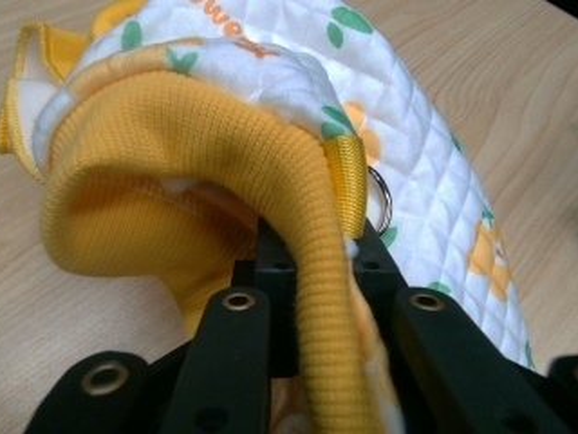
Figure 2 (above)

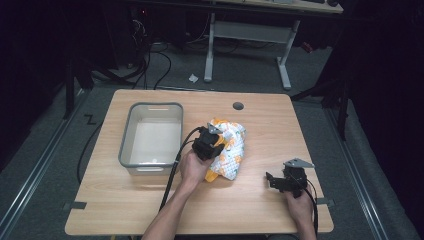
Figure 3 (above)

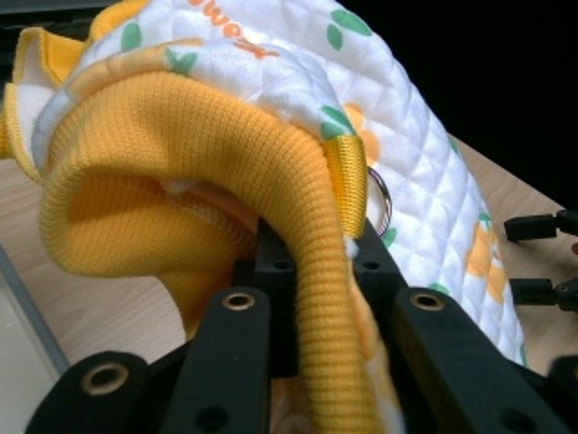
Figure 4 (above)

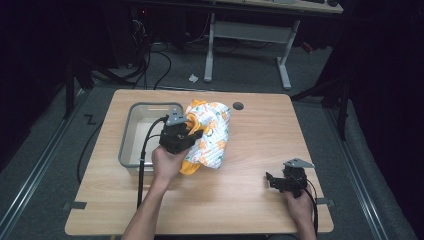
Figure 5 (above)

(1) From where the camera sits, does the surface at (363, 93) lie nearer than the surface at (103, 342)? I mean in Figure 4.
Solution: Yep.
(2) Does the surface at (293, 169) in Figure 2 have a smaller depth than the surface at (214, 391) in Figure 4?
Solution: Nope.
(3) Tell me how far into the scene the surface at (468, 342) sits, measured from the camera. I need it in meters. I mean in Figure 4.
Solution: 0.062
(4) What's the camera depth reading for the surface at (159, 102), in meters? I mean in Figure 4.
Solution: 0.082
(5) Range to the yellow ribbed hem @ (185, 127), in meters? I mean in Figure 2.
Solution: 0.083
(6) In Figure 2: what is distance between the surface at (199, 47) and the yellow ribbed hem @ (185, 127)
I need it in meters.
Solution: 0.019
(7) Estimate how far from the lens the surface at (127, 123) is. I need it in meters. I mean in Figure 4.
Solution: 0.082
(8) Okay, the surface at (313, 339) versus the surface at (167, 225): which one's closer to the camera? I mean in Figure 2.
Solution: surface at (313, 339)
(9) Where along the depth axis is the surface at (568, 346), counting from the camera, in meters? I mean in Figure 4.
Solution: 0.323
